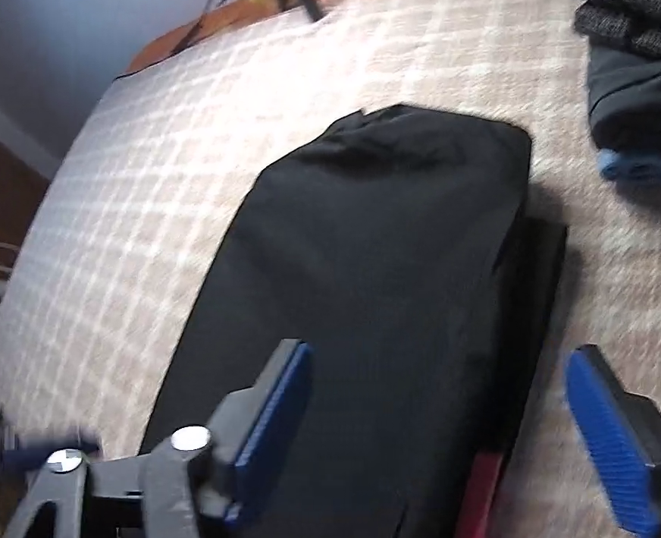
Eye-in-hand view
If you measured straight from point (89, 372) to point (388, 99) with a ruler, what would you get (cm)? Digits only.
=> 33.2
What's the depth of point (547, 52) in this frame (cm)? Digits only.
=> 24.6
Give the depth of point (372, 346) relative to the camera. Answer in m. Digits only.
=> 0.208
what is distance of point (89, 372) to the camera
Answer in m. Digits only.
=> 0.367
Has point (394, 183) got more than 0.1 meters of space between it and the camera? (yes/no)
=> yes
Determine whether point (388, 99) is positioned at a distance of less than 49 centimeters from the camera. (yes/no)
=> yes
